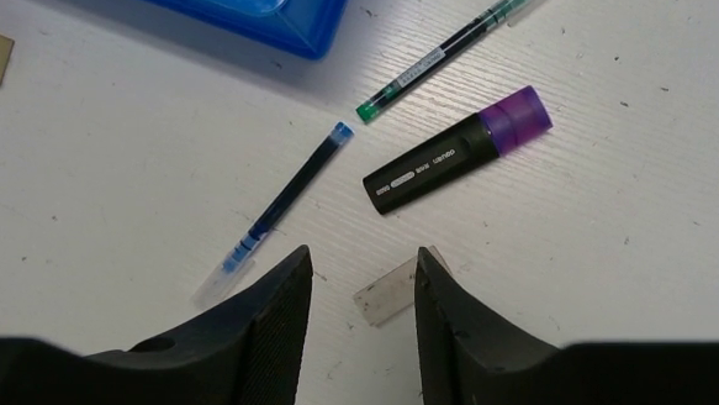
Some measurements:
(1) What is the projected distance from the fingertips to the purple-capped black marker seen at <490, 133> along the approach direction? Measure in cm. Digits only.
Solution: 10.8
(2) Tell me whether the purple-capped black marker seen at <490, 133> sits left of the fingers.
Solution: no
